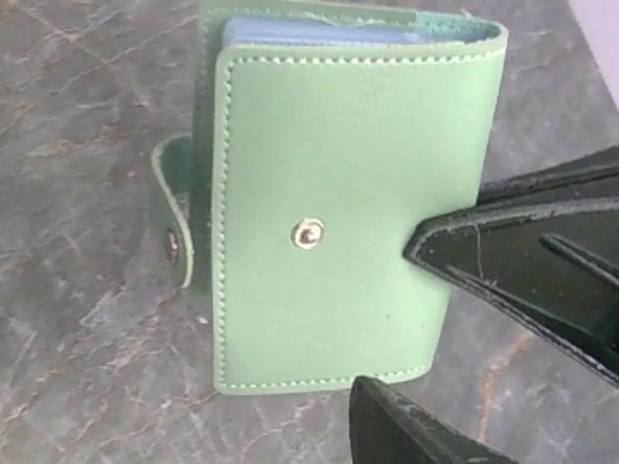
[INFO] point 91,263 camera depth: 0.31 meters
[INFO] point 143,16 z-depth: 0.37 meters
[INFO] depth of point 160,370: 0.32 meters
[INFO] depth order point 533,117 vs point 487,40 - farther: Point 533,117
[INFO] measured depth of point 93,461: 0.29 meters
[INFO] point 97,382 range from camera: 0.30 meters
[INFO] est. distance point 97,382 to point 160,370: 0.03 meters
